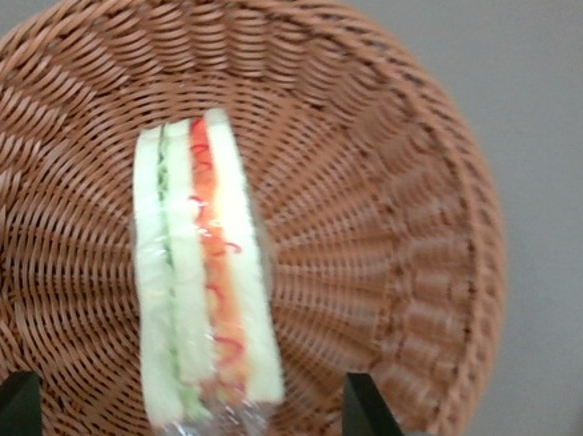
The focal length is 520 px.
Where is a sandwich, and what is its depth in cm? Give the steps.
Location: (201, 290)
Opposite edges: (137, 292), (266, 273)
Apparent span = sqrt((266 - 137)^2 + (292 - 273)^2) = 130 px
Actual span ≈ 4.8 cm
Distance = focal length * actual span / apparent span = 520 * 4.8 / 130 = 19.2 cm
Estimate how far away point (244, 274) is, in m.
0.189
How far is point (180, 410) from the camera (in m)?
0.174
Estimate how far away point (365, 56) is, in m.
0.241
